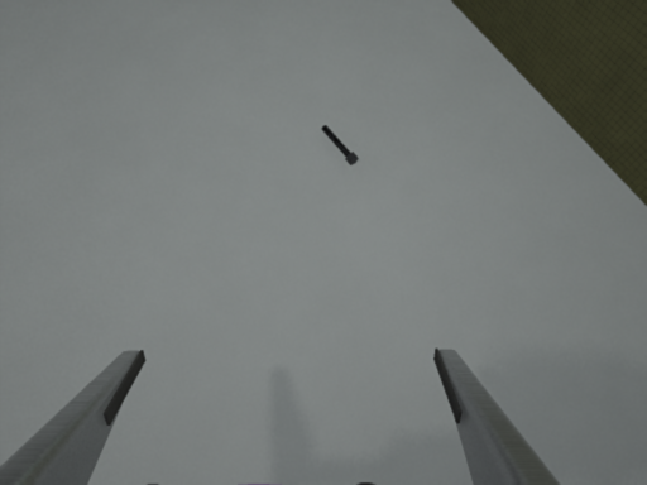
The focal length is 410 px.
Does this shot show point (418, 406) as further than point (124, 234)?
No

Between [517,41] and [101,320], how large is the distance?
81.4 centimetres

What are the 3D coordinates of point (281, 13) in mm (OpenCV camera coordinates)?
(-38, -209, 377)

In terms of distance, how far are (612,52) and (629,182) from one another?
195 mm

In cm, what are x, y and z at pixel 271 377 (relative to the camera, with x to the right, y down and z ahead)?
(-2.8, 7.1, 21.7)

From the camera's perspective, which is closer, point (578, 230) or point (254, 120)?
point (578, 230)

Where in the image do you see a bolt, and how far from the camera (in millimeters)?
[349,155], 285 millimeters

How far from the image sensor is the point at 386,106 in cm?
32.2

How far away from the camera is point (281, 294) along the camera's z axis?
0.789 ft

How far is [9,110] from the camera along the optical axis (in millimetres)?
303

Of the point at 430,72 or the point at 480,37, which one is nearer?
the point at 430,72

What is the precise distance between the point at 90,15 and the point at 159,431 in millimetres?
355

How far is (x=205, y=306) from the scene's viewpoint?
235mm

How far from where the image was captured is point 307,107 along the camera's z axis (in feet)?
1.042

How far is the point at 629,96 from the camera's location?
597 mm

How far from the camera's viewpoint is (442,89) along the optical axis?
0.335 m

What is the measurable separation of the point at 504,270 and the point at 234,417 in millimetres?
178

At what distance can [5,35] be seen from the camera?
13.55 inches
